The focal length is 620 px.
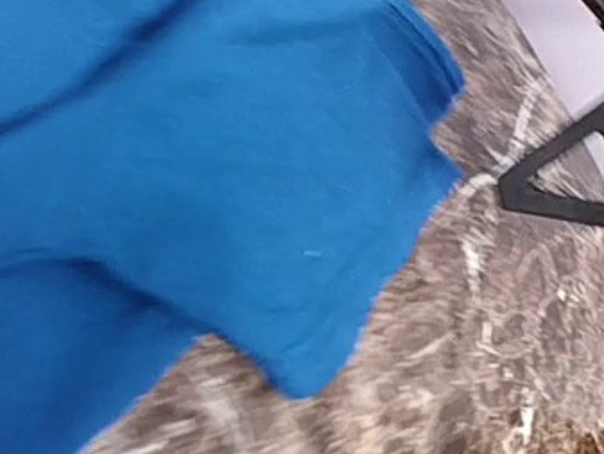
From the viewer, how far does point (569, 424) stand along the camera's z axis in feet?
1.058

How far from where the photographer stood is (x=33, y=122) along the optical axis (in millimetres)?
169

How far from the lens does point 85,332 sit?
165mm

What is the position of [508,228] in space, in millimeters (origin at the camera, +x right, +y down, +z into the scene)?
(117, 0, 336)

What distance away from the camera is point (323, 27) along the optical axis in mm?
251

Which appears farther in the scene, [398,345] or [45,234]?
[398,345]

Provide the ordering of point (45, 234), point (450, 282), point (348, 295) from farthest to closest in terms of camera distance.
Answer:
point (450, 282)
point (348, 295)
point (45, 234)

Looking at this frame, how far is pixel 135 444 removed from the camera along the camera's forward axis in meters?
0.170

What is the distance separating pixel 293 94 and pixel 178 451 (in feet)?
0.458

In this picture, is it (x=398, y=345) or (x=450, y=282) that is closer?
(x=398, y=345)

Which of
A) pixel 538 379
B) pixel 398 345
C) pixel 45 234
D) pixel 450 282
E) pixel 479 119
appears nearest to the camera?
pixel 45 234

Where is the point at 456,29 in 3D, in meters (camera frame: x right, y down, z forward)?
(0.098, -0.127, 0.373)

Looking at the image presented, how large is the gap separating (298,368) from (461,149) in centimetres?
18.2

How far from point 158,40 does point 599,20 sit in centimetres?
18.5

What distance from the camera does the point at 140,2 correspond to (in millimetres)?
207

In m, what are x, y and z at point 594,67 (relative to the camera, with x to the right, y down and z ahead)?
(0.247, -0.139, 0.473)

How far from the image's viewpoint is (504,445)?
27.9 cm

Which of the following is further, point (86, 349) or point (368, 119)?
point (368, 119)

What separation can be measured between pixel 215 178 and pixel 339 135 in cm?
6.8

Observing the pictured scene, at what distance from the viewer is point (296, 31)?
0.241m

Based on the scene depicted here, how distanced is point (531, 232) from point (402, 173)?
12.4 cm

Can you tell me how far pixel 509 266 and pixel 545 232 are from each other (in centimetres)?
5.8

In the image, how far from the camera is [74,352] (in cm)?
16.0
